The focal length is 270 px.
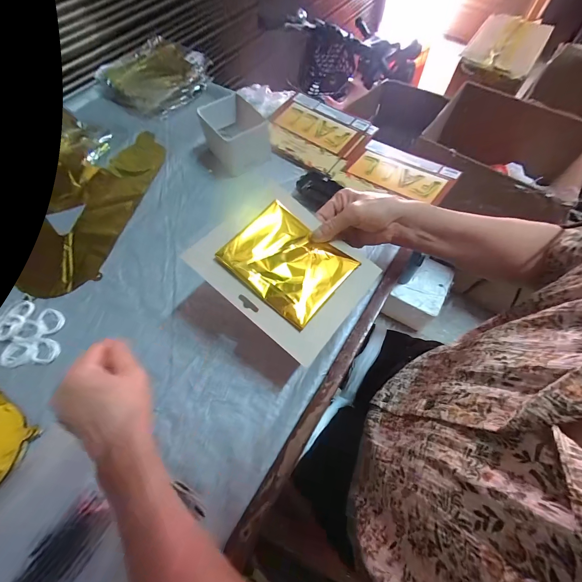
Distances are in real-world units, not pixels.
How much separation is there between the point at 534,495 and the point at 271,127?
25.47 inches

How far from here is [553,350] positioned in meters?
0.217

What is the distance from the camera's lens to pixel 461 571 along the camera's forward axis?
166mm

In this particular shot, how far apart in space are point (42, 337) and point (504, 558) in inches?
21.73

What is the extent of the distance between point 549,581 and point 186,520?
0.260 m

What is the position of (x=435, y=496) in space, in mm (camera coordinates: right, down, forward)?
(106, 150, 198)

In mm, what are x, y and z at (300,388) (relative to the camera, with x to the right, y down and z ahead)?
(13, 129, 358)

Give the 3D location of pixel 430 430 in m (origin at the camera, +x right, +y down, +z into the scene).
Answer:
(0.125, 0.125, 0.243)

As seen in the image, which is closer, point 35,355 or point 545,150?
point 35,355

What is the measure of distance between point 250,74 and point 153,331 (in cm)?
106.9

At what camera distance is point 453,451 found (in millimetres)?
211

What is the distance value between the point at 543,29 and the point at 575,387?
5.912ft

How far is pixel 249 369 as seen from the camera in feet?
1.229

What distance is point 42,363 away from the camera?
38.4 cm

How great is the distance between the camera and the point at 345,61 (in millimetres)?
1048

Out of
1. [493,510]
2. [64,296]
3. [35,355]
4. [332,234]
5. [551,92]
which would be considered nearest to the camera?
[493,510]

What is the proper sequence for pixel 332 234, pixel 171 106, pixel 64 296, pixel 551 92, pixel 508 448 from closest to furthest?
pixel 508 448, pixel 332 234, pixel 64 296, pixel 171 106, pixel 551 92

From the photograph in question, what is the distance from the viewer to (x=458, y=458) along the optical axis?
0.668 ft

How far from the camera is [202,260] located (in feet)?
1.062

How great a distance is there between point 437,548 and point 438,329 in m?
1.059

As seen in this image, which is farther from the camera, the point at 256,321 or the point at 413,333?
the point at 413,333

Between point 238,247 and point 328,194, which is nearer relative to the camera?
point 238,247

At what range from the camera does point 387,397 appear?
36.2 centimetres
